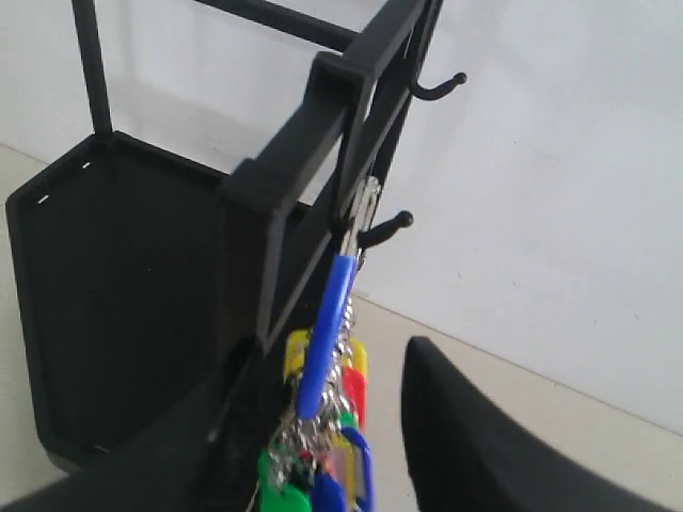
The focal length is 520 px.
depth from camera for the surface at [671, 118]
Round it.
36 cm

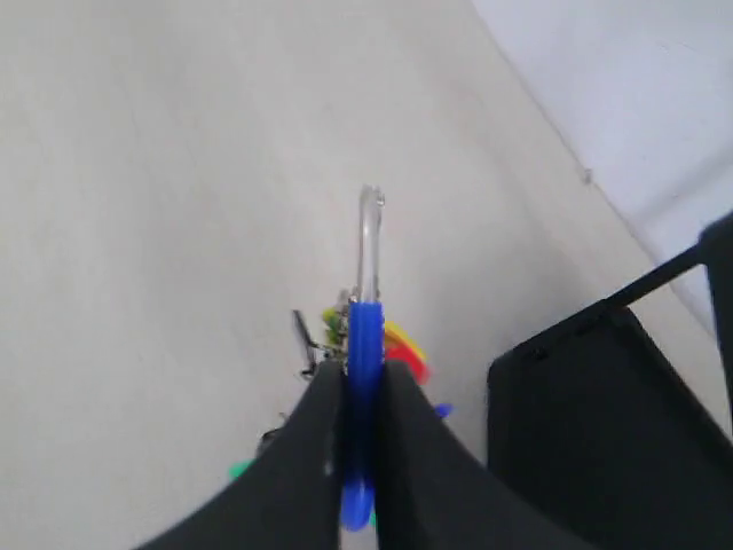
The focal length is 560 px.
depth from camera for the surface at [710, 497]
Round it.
34 cm

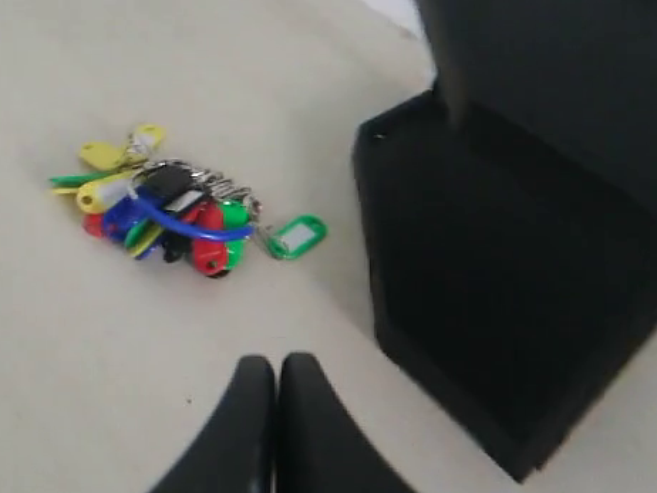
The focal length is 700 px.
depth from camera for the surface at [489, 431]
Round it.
39 cm

